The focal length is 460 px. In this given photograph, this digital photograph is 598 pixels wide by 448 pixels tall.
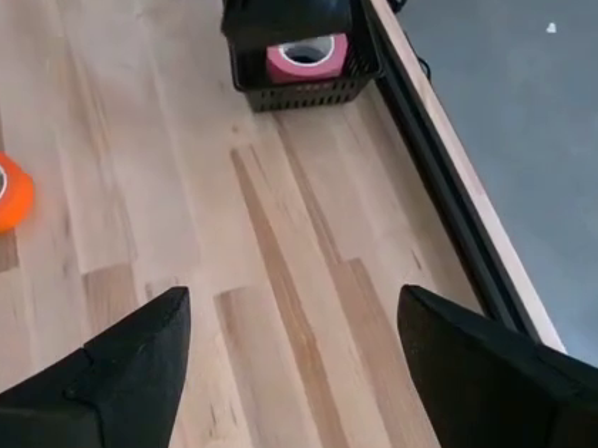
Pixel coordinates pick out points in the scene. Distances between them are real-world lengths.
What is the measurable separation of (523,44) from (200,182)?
1510 millimetres

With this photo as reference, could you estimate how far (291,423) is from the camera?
1.015 ft

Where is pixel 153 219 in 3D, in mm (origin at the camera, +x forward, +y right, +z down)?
(351, -115, -3)

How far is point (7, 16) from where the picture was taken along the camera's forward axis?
408 mm

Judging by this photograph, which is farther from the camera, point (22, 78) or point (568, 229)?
point (568, 229)

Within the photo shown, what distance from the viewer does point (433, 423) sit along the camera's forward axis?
9.3cm

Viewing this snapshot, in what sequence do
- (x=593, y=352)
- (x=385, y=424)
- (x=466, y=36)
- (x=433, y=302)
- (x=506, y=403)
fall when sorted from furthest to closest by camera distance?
(x=466, y=36) > (x=593, y=352) > (x=385, y=424) > (x=433, y=302) > (x=506, y=403)

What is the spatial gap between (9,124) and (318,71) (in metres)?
0.263

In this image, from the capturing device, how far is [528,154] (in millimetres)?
1386

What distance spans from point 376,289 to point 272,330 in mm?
82

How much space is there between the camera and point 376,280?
0.348m

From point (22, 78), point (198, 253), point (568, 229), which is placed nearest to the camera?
point (198, 253)

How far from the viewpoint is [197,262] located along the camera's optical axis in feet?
1.123

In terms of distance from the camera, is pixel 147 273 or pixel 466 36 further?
pixel 466 36

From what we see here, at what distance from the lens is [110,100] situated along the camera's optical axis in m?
0.385

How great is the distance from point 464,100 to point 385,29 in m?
1.130

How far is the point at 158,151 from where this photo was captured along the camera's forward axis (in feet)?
1.218

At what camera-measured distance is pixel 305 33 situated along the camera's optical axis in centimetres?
19.8

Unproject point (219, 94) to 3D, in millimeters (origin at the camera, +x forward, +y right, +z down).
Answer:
(394, -69, -112)

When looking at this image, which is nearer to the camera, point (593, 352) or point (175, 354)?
point (175, 354)

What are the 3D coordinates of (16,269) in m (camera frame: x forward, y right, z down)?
(0.328, -0.214, 0.034)

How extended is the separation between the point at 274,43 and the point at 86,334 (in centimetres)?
24.1

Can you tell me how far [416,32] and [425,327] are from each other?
1593 millimetres
